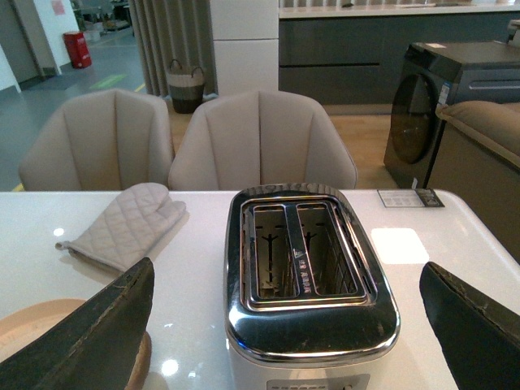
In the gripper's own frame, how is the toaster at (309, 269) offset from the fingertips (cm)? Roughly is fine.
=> It's 4 centimeters right, 15 centimeters down and 16 centimeters forward.
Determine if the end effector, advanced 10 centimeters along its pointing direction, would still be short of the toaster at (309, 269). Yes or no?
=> Yes
